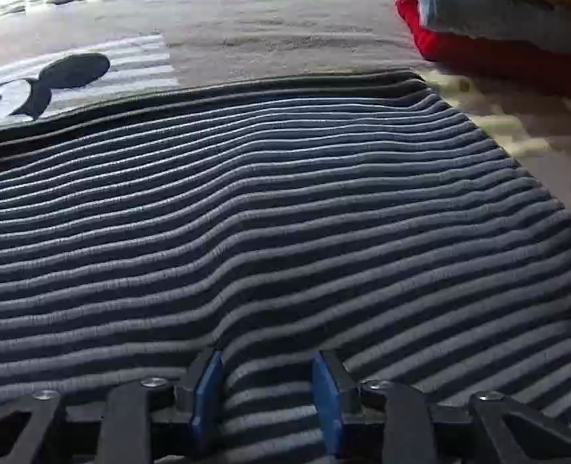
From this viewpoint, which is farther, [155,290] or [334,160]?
[334,160]

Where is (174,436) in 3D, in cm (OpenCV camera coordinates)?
(-2.3, 4.2, 9.5)

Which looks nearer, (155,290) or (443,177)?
(155,290)

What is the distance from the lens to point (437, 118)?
1.011 feet

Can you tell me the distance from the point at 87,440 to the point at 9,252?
4.98 inches

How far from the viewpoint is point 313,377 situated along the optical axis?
14.7 centimetres

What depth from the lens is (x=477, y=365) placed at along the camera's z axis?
16.7cm

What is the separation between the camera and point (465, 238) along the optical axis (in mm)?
220

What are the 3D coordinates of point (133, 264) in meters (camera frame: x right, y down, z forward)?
(-0.059, 0.013, 0.187)

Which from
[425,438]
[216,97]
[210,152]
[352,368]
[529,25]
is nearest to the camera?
[425,438]

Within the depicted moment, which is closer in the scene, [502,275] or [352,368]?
[352,368]

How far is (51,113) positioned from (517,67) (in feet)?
1.21

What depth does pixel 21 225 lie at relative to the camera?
19.8 centimetres

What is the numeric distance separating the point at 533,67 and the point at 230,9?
29.6cm

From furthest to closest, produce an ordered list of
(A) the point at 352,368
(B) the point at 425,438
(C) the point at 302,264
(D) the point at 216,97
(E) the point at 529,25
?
(E) the point at 529,25
(D) the point at 216,97
(C) the point at 302,264
(A) the point at 352,368
(B) the point at 425,438

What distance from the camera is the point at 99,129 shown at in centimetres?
25.8

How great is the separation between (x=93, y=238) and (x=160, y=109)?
10.8 cm

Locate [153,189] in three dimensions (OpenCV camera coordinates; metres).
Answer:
(-0.060, -0.020, 0.221)

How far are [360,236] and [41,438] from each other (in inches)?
6.27

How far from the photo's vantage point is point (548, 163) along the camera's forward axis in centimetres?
29.4

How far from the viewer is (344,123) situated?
0.28 metres

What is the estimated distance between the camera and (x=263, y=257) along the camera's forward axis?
19.0 cm

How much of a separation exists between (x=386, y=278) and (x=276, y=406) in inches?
2.90
